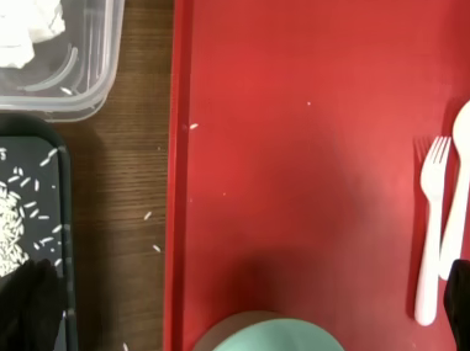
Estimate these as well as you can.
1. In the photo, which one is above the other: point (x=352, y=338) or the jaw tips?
The jaw tips appear above point (x=352, y=338) in the photo.
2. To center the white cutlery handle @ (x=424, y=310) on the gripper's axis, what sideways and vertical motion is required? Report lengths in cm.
It's 14.2cm right and 20.1cm down.
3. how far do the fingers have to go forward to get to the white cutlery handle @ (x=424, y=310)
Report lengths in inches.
It's 6.4in.
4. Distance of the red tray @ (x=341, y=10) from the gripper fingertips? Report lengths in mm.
268mm.
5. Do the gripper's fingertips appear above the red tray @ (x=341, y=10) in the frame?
No.
